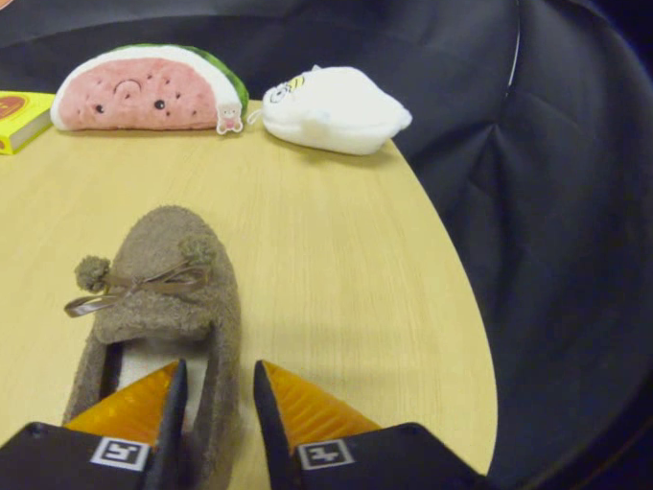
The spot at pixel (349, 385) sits 7.0 in from the camera.
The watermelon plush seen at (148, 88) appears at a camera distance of 12.0 in.
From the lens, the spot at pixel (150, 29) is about 16.7 in away.
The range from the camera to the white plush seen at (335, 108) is 13.7 in.
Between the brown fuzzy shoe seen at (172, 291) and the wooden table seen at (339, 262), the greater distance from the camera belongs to the wooden table.
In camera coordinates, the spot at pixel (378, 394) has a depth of 6.9 in.
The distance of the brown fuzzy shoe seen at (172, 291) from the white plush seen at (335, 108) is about 12.5 in.
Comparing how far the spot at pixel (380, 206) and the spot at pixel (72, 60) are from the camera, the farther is the spot at pixel (72, 60).
